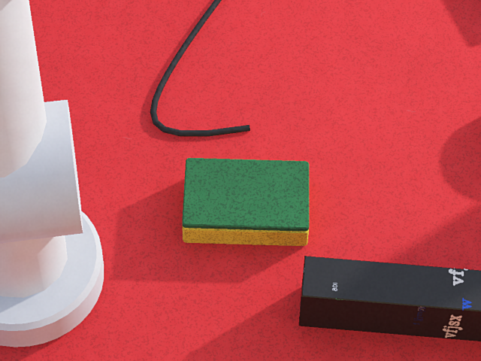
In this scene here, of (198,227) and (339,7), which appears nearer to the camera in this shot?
(198,227)

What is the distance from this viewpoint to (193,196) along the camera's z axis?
1.195 m

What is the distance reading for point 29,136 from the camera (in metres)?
1.001

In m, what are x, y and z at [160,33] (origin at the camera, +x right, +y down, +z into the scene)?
(-0.075, -0.138, 1.335)

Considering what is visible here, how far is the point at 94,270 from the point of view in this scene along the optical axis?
1.148 m

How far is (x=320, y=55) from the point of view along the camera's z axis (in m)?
1.323

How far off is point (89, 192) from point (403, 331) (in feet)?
0.977

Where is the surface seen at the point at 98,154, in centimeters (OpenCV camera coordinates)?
(-12.6, -2.3, 125.6)

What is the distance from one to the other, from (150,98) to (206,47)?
7.9 cm

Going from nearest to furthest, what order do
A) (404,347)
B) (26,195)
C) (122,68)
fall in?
(26,195) < (404,347) < (122,68)

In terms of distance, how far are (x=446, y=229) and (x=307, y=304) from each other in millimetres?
161

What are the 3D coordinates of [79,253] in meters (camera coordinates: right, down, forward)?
(-0.131, 0.059, 1.157)

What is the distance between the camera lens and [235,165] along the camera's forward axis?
1214 millimetres

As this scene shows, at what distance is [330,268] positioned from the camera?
113.4 centimetres

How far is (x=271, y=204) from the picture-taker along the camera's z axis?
119.2 centimetres

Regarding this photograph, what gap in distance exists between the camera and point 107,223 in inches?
47.83

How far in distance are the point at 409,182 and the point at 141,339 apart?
27.7cm

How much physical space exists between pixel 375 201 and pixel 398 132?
0.256 feet

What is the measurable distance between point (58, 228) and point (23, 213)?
32 millimetres

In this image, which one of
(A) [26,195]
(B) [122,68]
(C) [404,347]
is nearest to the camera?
(A) [26,195]

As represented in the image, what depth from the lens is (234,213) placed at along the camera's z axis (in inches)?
46.72

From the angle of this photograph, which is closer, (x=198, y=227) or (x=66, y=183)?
(x=66, y=183)
